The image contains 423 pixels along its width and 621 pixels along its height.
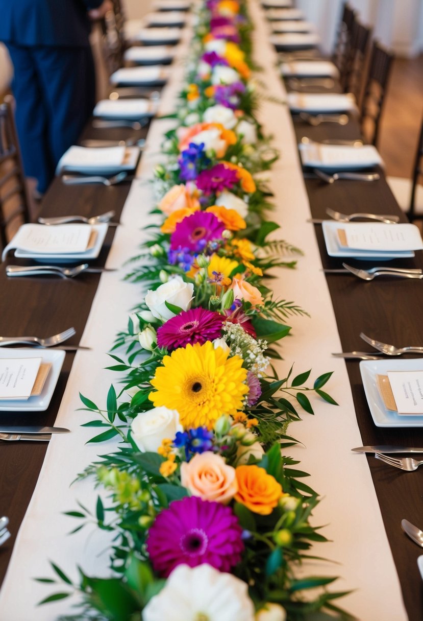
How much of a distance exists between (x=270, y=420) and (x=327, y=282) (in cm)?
66

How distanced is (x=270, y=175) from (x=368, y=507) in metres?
1.60

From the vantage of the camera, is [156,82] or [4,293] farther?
[156,82]

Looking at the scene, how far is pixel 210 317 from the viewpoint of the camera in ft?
3.88

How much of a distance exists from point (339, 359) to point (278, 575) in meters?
0.70

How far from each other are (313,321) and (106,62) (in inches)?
131

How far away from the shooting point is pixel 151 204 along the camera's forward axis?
2.21 meters

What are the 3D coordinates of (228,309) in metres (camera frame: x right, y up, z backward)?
(0.04, 0.00, -1.26)

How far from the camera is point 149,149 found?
8.72ft

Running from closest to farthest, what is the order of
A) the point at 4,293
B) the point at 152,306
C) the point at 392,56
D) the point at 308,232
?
1. the point at 152,306
2. the point at 4,293
3. the point at 308,232
4. the point at 392,56

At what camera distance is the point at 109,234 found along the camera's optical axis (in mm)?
2004

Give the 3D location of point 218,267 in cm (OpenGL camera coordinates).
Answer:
(2, 10, -141)

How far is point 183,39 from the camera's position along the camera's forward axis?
452cm

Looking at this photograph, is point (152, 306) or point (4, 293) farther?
point (4, 293)

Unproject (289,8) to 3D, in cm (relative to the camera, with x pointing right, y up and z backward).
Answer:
(72, 277, -569)

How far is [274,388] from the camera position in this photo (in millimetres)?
1233

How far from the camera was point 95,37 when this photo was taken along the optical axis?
8.41m

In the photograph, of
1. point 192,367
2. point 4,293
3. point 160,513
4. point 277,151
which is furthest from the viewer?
point 277,151

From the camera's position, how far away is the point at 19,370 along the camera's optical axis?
134 centimetres

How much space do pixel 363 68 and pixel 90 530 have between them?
390cm

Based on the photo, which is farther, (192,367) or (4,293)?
(4,293)

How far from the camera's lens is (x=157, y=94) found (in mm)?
3279

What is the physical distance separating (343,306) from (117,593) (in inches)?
42.1
